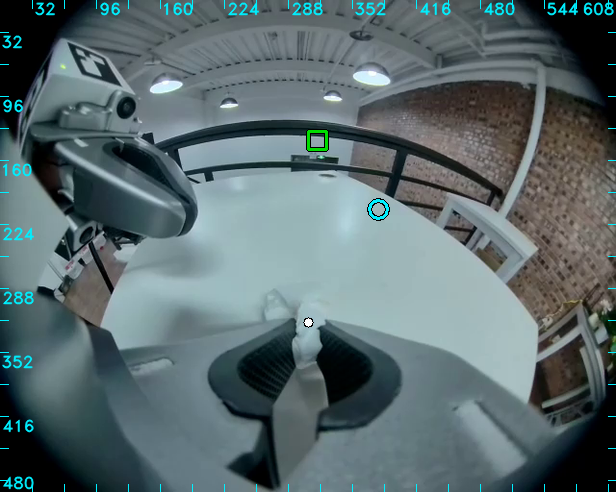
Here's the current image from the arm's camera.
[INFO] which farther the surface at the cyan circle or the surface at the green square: surface at the green square
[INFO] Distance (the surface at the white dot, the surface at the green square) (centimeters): 536
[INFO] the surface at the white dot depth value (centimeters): 10
